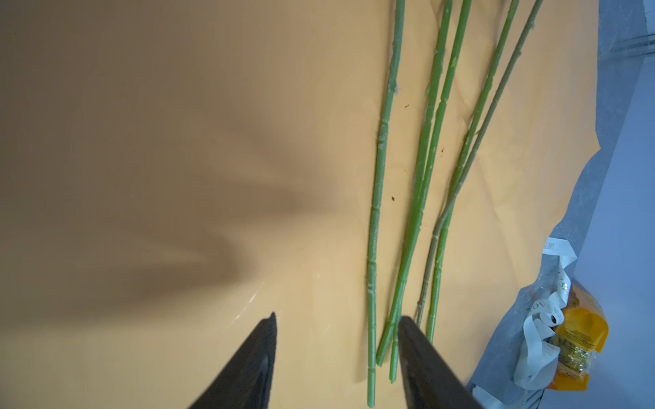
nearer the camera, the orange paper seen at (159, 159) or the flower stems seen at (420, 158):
orange paper
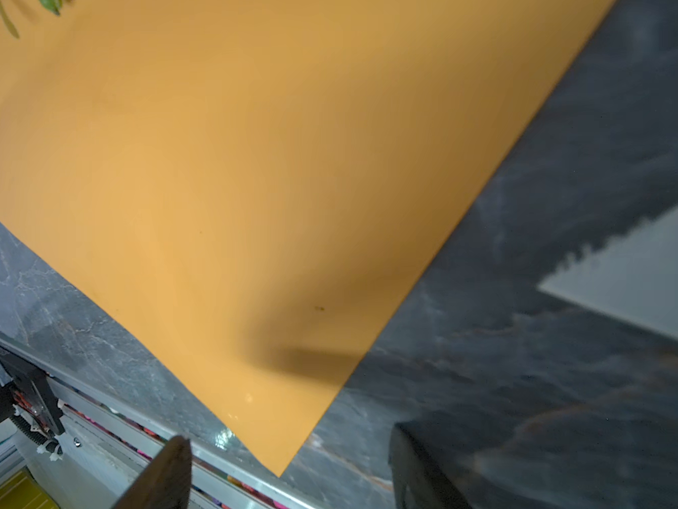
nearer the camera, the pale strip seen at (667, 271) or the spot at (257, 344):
pale strip seen at (667, 271)
